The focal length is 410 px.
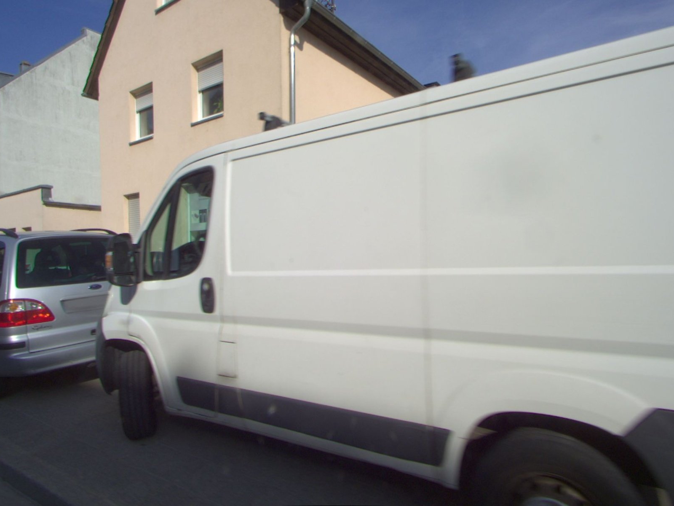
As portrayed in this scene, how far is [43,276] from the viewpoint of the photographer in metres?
4.07

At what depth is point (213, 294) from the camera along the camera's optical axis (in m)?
2.56

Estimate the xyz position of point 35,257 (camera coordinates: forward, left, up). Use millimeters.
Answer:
(4063, 2984, -42)

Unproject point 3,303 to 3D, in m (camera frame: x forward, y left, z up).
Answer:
(3.91, 3.18, -0.46)

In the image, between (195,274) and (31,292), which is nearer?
(195,274)

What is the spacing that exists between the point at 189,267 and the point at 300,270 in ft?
2.95

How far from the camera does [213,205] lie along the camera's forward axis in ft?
8.61

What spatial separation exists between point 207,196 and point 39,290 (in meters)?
2.67

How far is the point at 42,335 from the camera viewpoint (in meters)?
4.00

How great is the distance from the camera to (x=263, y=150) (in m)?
2.47

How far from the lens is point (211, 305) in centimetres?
260

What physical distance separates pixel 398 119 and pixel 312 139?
0.51 m

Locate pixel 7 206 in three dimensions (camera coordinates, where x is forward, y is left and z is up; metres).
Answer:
(17.33, 13.90, 1.89)

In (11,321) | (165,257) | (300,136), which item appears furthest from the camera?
(11,321)

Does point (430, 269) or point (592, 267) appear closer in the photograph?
point (592, 267)

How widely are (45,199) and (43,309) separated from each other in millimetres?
13728

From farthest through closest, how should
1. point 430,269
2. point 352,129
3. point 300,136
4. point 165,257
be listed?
point 165,257, point 300,136, point 352,129, point 430,269

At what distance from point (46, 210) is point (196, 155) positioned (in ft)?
51.7

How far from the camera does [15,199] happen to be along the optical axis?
16.8 meters

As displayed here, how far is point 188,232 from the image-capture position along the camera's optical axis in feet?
8.50

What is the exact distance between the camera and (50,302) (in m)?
4.10

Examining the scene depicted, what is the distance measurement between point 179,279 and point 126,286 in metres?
0.46

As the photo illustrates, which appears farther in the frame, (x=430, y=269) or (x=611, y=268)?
(x=430, y=269)
